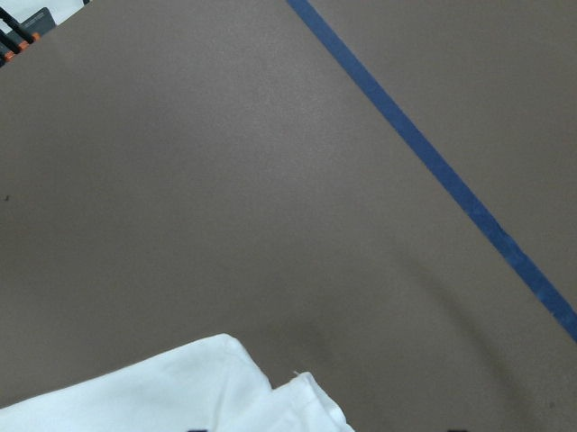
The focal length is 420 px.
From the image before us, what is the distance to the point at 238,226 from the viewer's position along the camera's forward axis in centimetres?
23.7

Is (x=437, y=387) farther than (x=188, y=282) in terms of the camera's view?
No

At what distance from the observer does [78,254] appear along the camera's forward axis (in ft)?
0.80

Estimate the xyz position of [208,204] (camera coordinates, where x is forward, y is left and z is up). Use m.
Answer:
(0.241, 0.047, 0.006)

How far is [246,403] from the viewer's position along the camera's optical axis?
0.21 m

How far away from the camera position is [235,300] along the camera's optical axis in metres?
0.23

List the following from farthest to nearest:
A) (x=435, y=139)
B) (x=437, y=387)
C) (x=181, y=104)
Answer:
(x=181, y=104)
(x=435, y=139)
(x=437, y=387)

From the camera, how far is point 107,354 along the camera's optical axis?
0.23 meters

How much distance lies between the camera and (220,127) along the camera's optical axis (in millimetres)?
249

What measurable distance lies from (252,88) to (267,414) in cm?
18.2

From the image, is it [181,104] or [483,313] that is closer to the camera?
[483,313]

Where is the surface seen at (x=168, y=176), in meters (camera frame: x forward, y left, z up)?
(0.246, 0.072, 0.022)

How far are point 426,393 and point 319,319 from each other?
2.56 inches

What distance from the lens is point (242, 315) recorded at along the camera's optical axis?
22.7 cm

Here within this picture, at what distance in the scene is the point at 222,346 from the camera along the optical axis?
221 millimetres

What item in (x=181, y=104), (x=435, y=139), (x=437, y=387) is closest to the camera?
(x=437, y=387)

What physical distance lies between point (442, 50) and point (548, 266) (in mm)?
133

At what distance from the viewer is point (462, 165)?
0.751 ft

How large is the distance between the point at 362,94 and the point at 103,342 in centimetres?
20.4

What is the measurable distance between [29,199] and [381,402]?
0.23m

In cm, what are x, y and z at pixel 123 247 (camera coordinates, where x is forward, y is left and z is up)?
(24.2, 9.7, -1.9)

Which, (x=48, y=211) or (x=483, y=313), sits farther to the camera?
(x=48, y=211)

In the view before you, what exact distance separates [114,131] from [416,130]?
0.593ft
